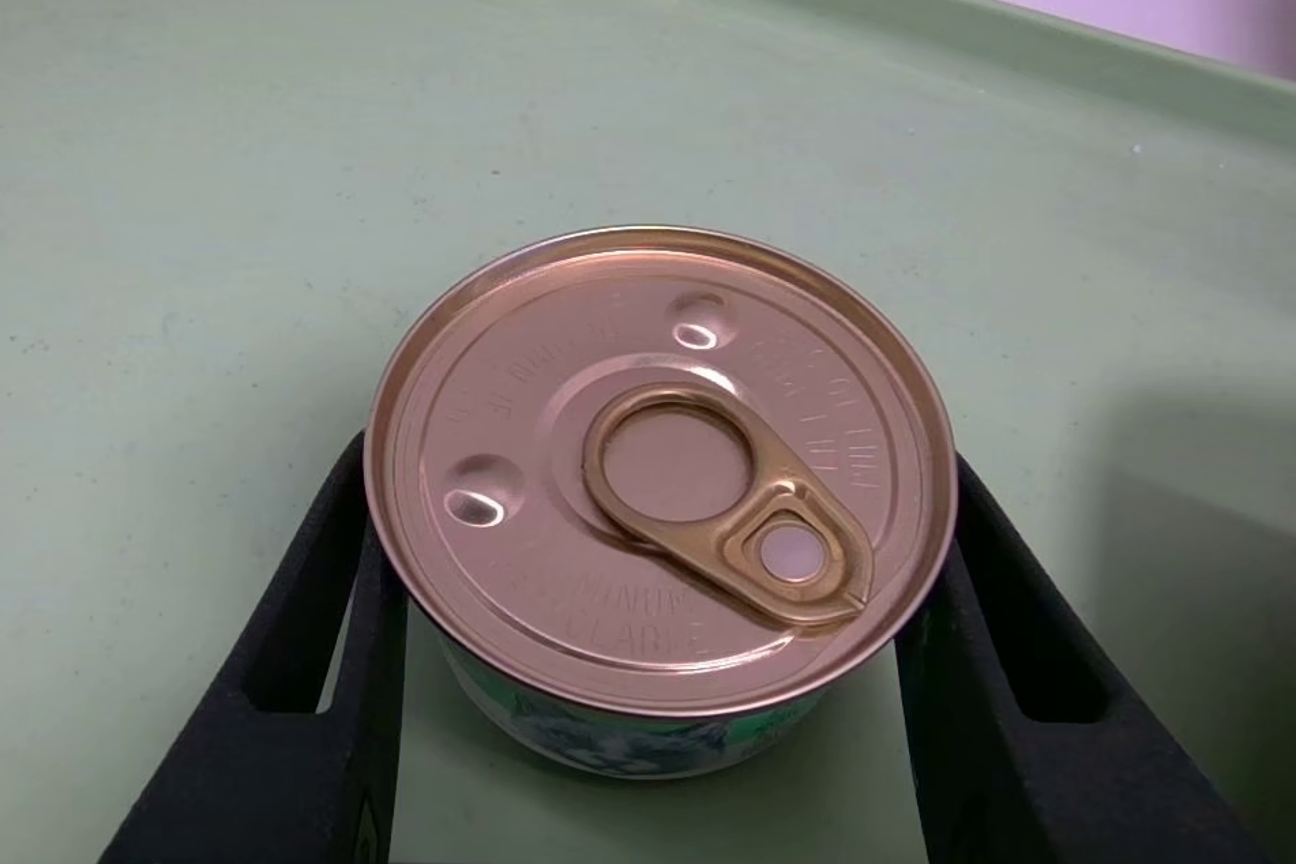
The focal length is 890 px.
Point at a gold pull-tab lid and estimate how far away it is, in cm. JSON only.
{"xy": [781, 551], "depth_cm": 9.5}
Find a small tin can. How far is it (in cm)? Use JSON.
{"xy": [660, 444], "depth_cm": 10.3}
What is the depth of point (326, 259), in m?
0.162
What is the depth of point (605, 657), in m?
0.091
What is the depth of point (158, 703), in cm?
12.6
